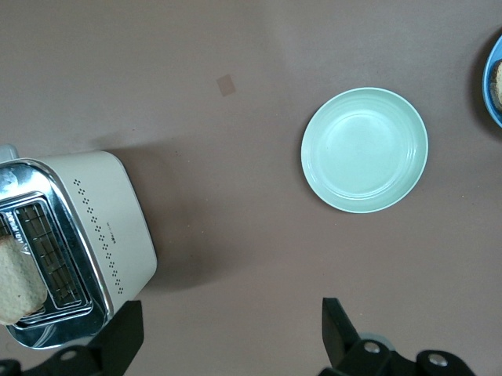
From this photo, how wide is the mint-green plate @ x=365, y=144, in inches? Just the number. 8
